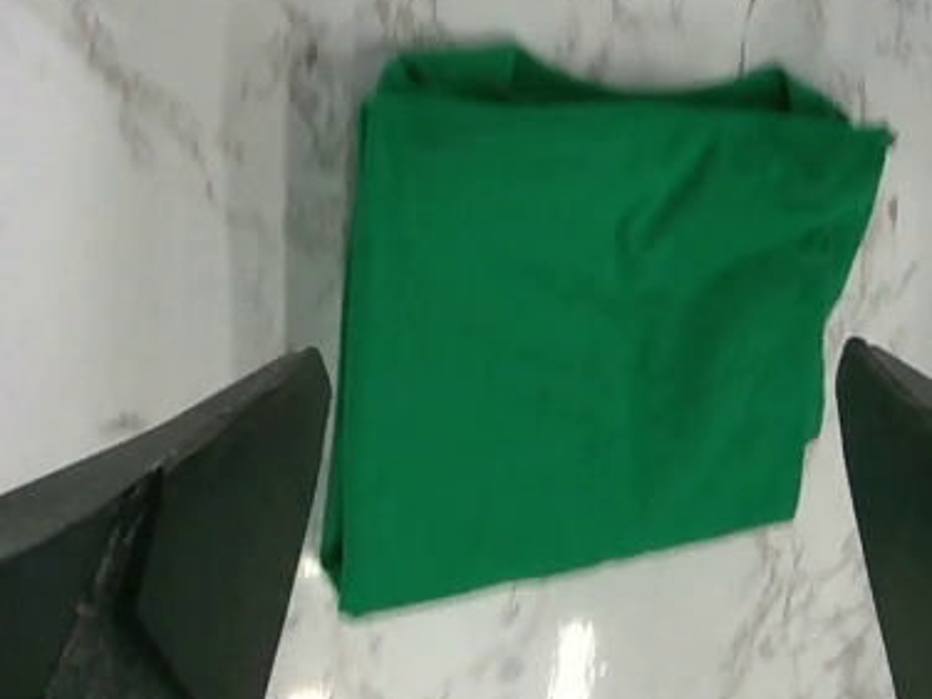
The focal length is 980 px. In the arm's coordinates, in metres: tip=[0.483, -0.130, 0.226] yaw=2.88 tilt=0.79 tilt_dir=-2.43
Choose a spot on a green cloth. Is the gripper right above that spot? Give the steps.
Green cloth: pixel (593, 288)
Going straight down, the gripper lands at: (274, 167)
Gap right in the image ≈ 0.113 m
Gap up in the image ≈ -0.055 m
Image right, in the arm's axes = (cos(yaw), sin(yaw)) = (cos(2.88), sin(2.88)) = (-0.966, 0.259)
Image up, in the arm's axes = (-sin(yaw), cos(yaw)) = (-0.259, -0.966)
Move = gap right × image right + gap up × image up = 0.113 × (-0.966, 0.259) + (-0.055) × (-0.259, -0.966) = (-0.095, 0.082) m
New position = tip + move = (0.483, -0.130) + (-0.095, 0.082) = (0.388, -0.048) m
Length of the move = √((-0.095)² + 0.082²) = 0.125 m
Lined up (within 0.02 m)? 0.125 ≥ 0.02, so no
